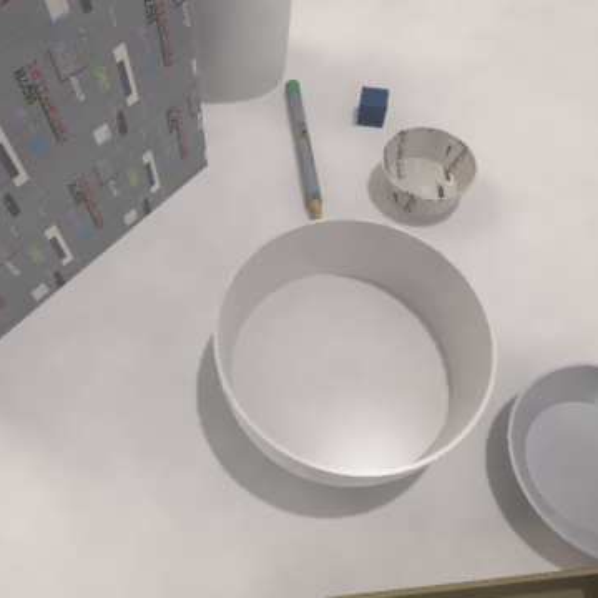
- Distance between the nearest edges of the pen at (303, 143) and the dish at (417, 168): 4.2 centimetres
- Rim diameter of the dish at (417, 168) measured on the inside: 6.0 centimetres
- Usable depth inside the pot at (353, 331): 5.0 centimetres
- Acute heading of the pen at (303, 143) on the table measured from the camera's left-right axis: 82°
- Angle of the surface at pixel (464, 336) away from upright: 5°
